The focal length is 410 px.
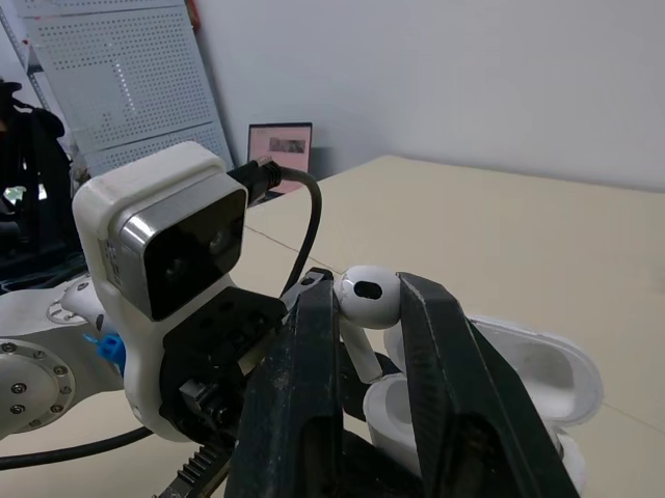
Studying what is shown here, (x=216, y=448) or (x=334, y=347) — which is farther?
(x=216, y=448)

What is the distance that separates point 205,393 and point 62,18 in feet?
4.241

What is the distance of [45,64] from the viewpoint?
1.050m

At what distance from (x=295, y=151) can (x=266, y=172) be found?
2.912 ft

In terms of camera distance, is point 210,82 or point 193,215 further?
point 210,82

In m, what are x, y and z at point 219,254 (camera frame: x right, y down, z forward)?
(-0.040, 0.001, 0.143)

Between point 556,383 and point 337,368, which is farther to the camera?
point 556,383

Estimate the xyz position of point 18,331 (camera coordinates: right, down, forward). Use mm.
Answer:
(-138, 35, 175)

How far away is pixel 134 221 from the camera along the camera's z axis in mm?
108

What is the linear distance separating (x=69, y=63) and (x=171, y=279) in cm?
126.4

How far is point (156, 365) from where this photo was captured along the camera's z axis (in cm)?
14.3

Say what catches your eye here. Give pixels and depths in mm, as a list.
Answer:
- earbud (366, 294): 99 mm

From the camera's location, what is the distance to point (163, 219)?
111mm

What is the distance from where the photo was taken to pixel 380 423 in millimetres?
100

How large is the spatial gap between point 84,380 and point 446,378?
0.636 ft

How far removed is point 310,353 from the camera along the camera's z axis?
6.7 cm

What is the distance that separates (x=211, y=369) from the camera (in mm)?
133

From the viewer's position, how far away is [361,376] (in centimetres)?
13.1
